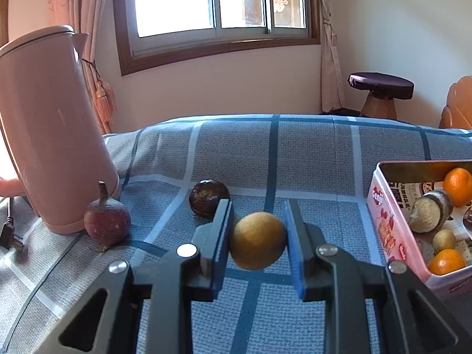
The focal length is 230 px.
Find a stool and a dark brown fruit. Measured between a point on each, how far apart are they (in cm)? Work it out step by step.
Stool: at (382, 93), depth ≈ 168.9 cm
Dark brown fruit: at (207, 198), depth ≈ 22.8 cm
Gap in the image plane ≈ 119.7 cm
Depth gap = 168.9 − 22.8 = 146.1 cm
Distance = √(gap in the image plane² + depth gap²) = √(119.7² + 146.1²) = 188.9 cm
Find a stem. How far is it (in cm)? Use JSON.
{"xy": [103, 192], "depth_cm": 19.6}
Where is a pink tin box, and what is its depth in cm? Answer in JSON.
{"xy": [389, 230], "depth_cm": 17.0}
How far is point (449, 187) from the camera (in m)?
0.20
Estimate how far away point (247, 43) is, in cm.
136.8
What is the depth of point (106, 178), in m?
0.25
